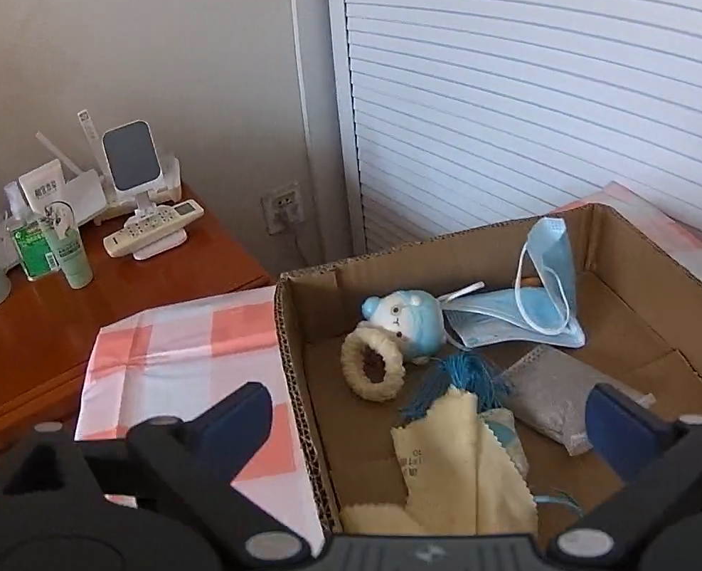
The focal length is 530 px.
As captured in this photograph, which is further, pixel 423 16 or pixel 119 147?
pixel 423 16

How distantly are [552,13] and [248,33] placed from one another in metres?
0.540

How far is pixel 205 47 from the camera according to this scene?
811 mm

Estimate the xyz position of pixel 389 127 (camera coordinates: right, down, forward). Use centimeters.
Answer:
(6.2, -26.8, 87.7)

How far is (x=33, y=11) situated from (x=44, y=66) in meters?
0.090

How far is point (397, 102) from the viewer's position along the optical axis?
830mm

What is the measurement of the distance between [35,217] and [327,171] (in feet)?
2.060

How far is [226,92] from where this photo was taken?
87.2 centimetres

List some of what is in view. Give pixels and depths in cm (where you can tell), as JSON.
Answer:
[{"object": "yellow cloth", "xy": [464, 461], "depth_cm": 25.1}, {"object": "cream fuzzy ring", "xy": [373, 364]}, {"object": "blue tassel", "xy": [464, 380], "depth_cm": 29.8}, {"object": "grey sachet", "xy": [548, 397], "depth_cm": 28.8}, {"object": "wooden nightstand", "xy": [44, 326], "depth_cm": 54.5}, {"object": "blue face mask", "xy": [548, 276], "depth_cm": 30.6}]

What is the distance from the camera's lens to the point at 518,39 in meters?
0.564

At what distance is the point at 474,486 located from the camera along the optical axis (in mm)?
241

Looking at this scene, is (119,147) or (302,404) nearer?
(302,404)

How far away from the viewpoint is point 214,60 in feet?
2.728

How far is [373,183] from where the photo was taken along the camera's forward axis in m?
0.997

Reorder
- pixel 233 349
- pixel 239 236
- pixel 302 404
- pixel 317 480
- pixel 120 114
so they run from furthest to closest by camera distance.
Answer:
1. pixel 239 236
2. pixel 120 114
3. pixel 233 349
4. pixel 302 404
5. pixel 317 480

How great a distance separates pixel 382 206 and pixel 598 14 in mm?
597

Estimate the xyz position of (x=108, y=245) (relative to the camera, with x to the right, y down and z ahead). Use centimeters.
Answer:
(-30.6, -4.6, 61.5)

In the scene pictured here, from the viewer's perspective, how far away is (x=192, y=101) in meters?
0.847
